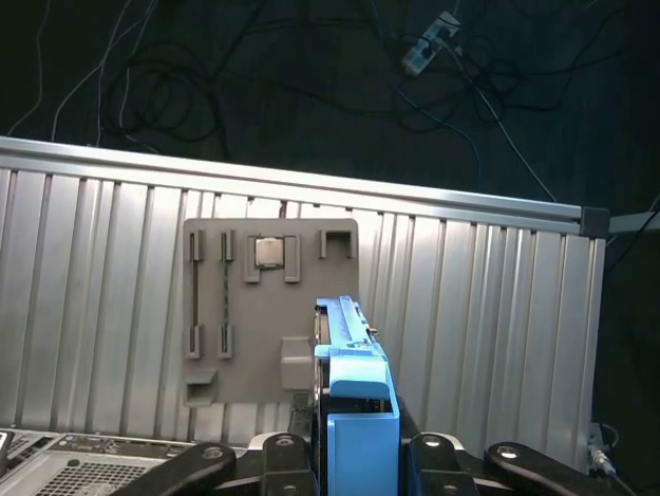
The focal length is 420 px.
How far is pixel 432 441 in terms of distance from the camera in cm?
11.4

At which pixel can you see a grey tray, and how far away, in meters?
(233,361), 0.489 meters

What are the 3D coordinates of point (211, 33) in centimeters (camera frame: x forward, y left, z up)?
(133.7, 38.1, 69.1)

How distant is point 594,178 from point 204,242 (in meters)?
1.427

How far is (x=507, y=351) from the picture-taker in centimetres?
52.5

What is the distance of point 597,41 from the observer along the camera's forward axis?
142.9 cm

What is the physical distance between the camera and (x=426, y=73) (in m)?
1.383

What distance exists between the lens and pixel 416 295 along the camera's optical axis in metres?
0.519

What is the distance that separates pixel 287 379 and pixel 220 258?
7.27 inches

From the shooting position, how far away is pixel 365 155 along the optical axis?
1.366 meters

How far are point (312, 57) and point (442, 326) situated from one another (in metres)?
1.117

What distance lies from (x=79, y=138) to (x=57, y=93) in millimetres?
160

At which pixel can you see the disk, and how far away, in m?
(355, 410), 0.123 m

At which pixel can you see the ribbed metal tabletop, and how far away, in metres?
[495, 308], 0.526 metres

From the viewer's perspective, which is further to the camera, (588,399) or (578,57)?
(578,57)

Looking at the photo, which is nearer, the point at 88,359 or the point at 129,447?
the point at 129,447

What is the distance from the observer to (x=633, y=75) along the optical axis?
1.438 meters

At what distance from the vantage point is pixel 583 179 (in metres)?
1.421

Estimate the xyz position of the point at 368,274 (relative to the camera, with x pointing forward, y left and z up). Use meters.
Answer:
(0.515, -0.047, -0.033)

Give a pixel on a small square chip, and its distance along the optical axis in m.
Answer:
(269, 251), 0.489 m

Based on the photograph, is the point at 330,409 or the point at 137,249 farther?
the point at 137,249
